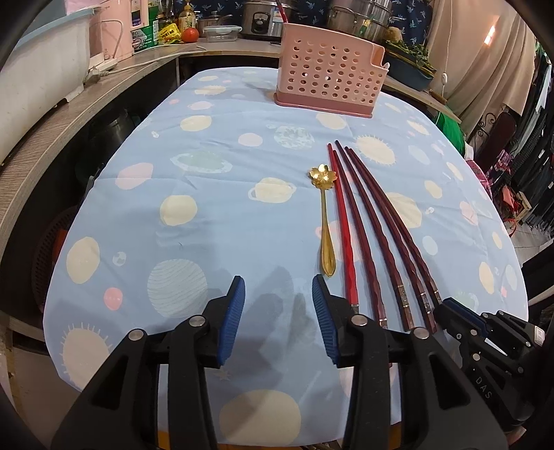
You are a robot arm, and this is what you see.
Q: Depth of pixel (212, 123) from the viewer in cm?
A: 25.9 cm.
Q: Please report the distance between the lens and the gold spoon at (324, 225). (in cm)
A: 18.3 cm.
Q: What's the range from the camera to the bench at (215, 145) in cm?
A: 23.0 cm.
